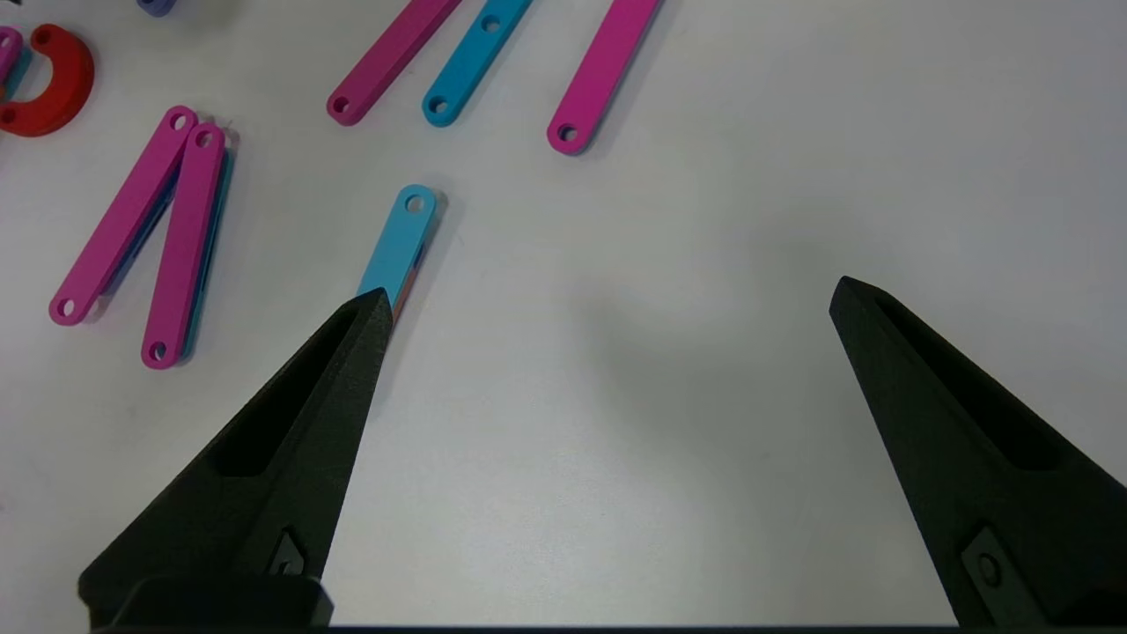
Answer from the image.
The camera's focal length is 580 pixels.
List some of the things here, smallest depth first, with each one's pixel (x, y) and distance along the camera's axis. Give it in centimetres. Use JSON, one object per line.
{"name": "magenta plastic strip", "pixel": [589, 95], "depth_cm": 27.0}
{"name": "blue plastic strip", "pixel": [399, 250], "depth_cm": 27.1}
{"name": "magenta plastic strip", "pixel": [171, 310], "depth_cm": 28.4}
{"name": "magenta plastic strip", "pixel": [363, 86], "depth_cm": 29.3}
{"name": "blue plastic strip", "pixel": [491, 29], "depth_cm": 29.5}
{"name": "magenta plastic strip", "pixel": [127, 215], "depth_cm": 29.7}
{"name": "red curved plastic piece", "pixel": [72, 74], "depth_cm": 32.2}

